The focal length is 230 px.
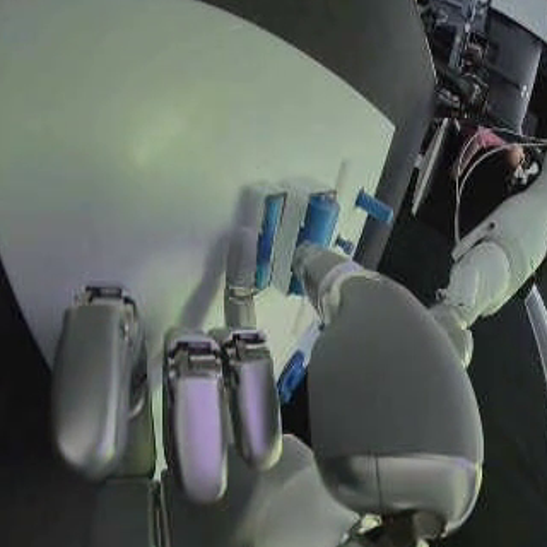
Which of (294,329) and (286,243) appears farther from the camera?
(294,329)

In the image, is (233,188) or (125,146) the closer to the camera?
(125,146)

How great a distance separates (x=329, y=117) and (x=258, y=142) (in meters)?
0.069

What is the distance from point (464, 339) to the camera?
263 millimetres

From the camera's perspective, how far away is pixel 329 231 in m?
0.151

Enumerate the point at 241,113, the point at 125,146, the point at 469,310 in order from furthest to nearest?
the point at 469,310
the point at 241,113
the point at 125,146

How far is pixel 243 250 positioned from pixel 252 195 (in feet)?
0.086

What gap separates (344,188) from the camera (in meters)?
0.215

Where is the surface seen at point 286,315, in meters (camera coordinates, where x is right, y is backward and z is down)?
(0.013, -0.235, 0.035)

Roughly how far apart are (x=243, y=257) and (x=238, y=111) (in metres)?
0.066

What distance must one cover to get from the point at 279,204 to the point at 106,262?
0.090 meters

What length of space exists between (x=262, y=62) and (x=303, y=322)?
24.0 centimetres

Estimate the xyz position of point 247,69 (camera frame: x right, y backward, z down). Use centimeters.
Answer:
(-1.2, -8.7, -7.2)

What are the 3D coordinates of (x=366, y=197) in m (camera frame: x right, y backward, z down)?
(0.100, -0.235, -0.068)

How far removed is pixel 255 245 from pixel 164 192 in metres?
0.064

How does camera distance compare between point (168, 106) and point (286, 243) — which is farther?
point (286, 243)

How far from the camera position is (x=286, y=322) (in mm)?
244

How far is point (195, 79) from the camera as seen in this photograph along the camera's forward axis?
7.3 cm

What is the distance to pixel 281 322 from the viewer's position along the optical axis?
0.759 ft

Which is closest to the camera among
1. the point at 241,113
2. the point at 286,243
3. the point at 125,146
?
the point at 125,146

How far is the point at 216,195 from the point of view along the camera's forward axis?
106 mm

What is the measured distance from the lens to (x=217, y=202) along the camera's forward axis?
0.358 ft

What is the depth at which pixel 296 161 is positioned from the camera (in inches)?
5.63
